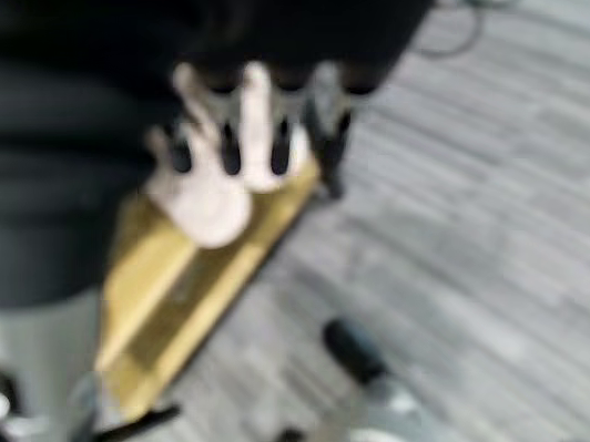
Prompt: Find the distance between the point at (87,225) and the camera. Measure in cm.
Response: 9.0 cm

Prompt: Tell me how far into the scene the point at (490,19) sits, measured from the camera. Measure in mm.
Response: 739 mm

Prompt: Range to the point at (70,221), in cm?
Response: 8.6 cm

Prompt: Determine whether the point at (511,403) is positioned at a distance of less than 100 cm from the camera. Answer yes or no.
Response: yes

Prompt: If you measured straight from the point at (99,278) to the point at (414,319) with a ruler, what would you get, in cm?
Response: 57.3 cm

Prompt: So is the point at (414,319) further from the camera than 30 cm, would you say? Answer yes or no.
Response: yes

